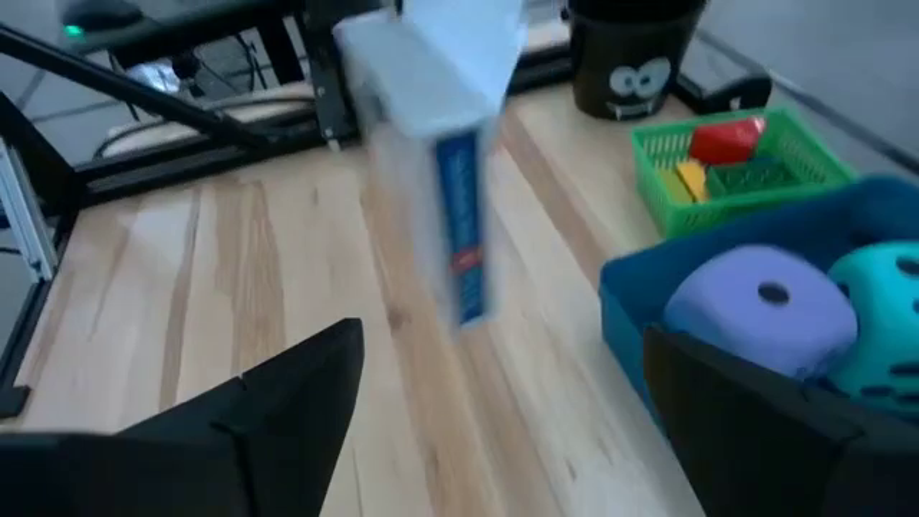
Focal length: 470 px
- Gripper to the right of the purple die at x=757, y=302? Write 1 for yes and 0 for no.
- 0
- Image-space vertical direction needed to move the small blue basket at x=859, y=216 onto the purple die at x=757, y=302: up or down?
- down
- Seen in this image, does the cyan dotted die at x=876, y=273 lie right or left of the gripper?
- right
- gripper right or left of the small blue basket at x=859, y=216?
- left
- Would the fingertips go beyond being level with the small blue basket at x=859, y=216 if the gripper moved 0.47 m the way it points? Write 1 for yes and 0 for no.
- 1
